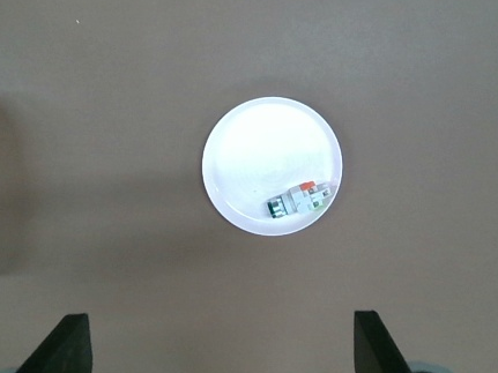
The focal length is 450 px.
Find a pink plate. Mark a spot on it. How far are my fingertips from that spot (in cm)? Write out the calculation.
Where the fingertips would meet: at (222, 320), depth ≈ 16.4 cm
Pink plate: at (255, 156), depth ≈ 60.2 cm
Ahead = object depth - fingertip depth = 60.2 - 16.4 = 43.8 cm
Right of the fingertips ≈ 1.6 cm
Down from the fingertips ≈ -6.1 cm
Straight-line distance = sqrt(ahead^2 + right^2 + down^2) = sqrt(43.8^2 + 1.6^2 + (-6.1)^2) = 44.3 cm
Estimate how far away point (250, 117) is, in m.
0.594
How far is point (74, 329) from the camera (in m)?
0.137
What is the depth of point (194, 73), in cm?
59.4
